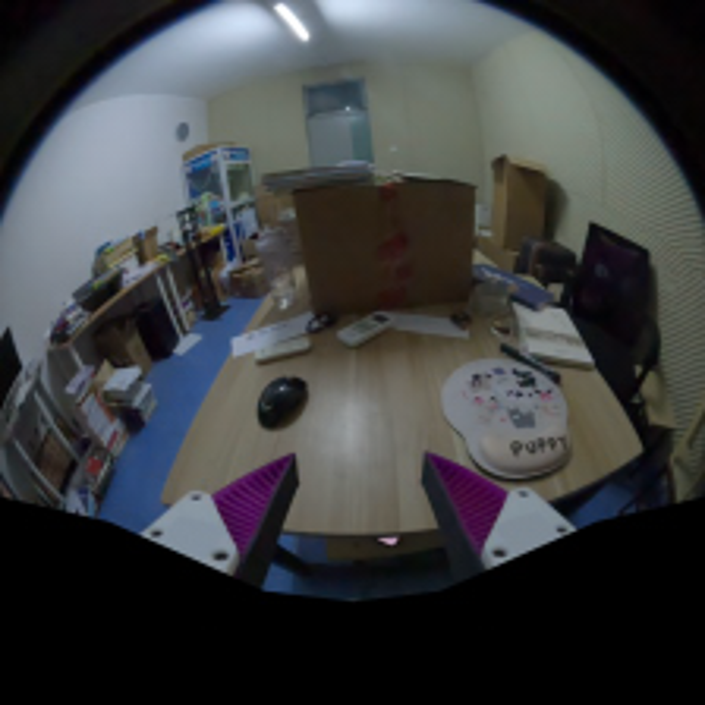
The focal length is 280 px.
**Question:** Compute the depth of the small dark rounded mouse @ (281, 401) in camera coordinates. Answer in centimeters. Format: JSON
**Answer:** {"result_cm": 42.3}

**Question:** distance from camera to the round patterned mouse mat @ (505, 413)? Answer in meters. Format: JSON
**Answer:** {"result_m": 0.371}

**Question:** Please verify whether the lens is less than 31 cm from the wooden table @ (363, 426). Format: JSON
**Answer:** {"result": false}

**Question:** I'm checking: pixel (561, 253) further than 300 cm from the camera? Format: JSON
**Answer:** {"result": false}

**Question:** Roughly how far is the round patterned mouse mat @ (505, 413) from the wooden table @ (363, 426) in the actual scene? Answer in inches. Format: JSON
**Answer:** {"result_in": 8.7}

